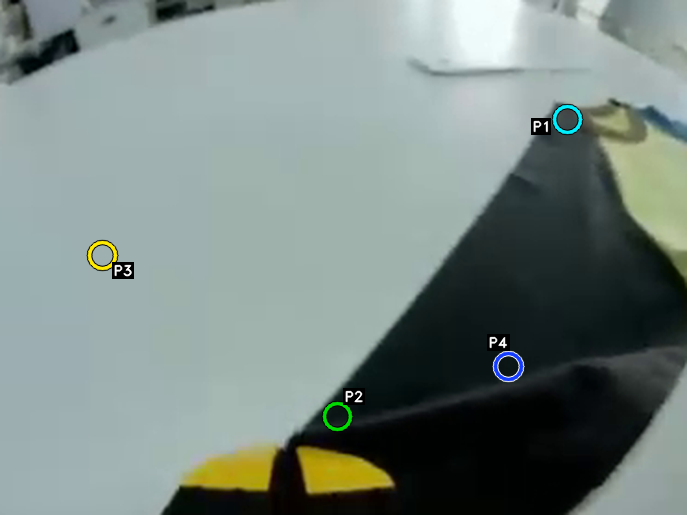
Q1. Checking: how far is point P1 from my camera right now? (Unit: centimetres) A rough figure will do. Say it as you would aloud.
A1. twenty-nine centimetres

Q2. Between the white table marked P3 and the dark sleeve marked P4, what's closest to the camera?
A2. the dark sleeve

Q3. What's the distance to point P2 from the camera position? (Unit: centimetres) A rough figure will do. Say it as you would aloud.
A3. thirteen centimetres

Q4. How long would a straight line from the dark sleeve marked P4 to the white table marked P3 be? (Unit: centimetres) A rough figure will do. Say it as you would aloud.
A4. twenty-one centimetres

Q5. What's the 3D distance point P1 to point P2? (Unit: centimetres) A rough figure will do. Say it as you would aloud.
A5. thirty-one centimetres

